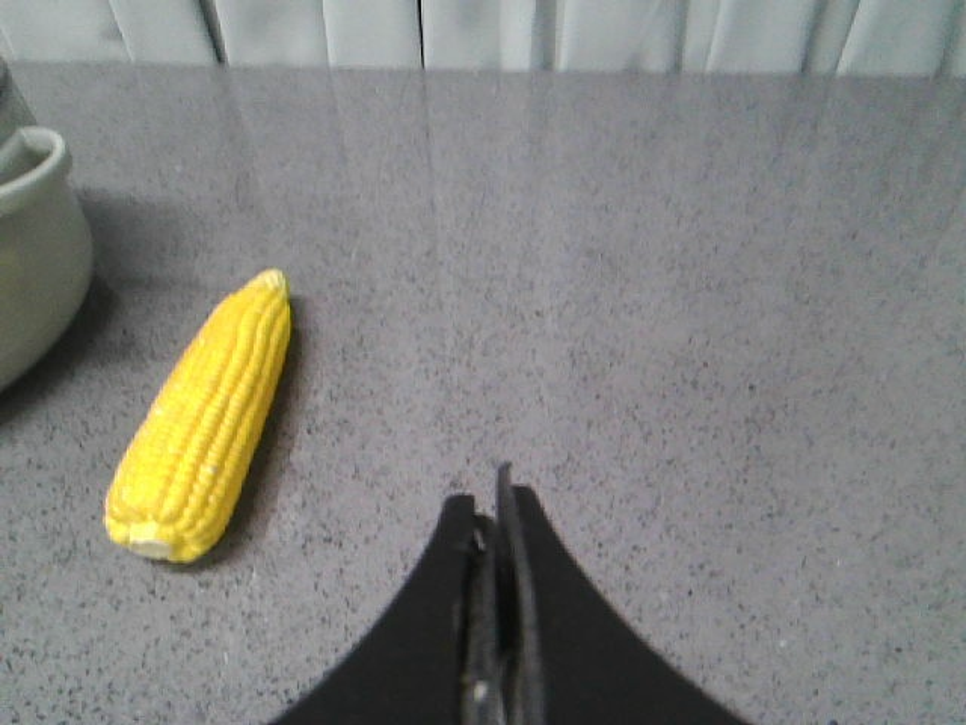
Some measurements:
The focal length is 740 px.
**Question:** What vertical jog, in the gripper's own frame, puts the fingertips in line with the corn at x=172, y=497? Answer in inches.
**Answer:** down by 3.7 inches

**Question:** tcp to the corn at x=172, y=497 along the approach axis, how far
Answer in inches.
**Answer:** around 6.4 inches

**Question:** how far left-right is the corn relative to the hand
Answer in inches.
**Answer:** left by 5.0 inches

